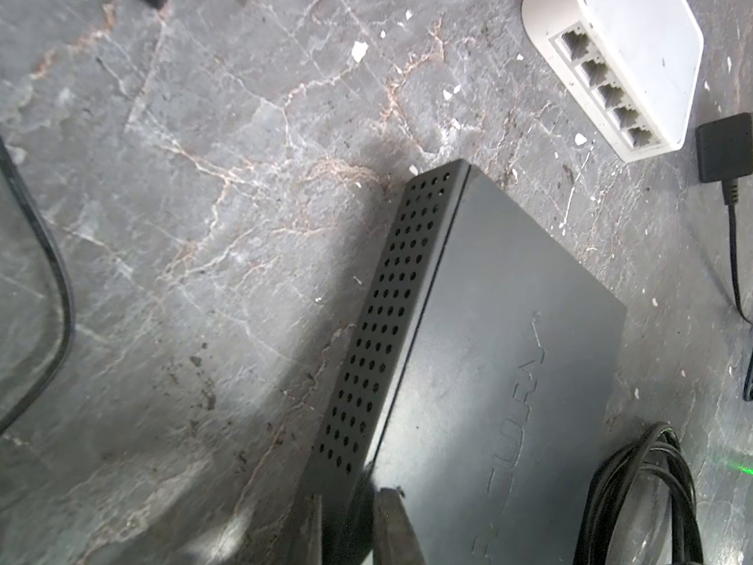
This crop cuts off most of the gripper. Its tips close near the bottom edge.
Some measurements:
end effector aim correction toward the power adapter @ <739, 140> (centimeters):
right: 23.7, up: 6.1
axial distance tip to the power adapter @ <739, 140> (centimeters):
18.3
